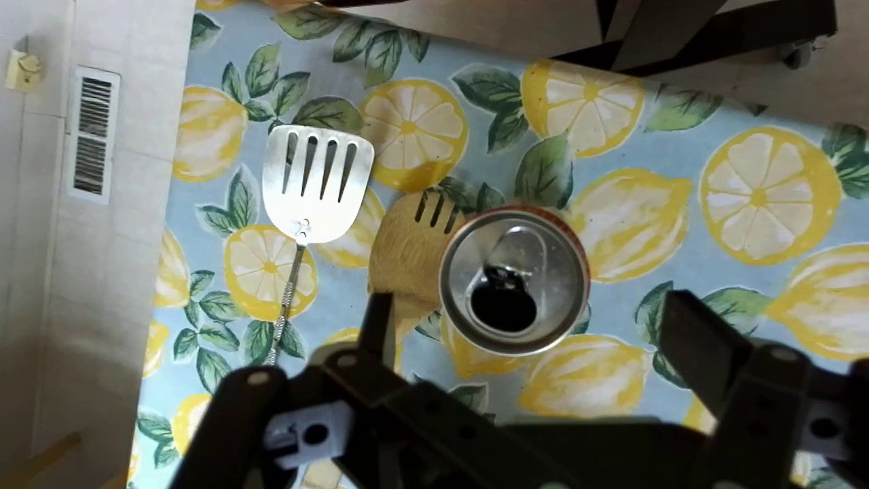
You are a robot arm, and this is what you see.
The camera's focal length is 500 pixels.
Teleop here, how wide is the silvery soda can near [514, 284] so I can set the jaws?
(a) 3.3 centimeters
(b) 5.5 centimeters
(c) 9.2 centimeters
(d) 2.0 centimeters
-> b
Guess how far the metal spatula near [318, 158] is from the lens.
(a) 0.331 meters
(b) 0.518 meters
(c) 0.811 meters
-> a
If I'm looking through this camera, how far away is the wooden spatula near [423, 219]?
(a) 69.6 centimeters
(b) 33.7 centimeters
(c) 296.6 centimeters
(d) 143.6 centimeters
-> b
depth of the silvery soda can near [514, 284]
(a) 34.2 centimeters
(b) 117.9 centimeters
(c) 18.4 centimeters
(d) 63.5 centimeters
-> c
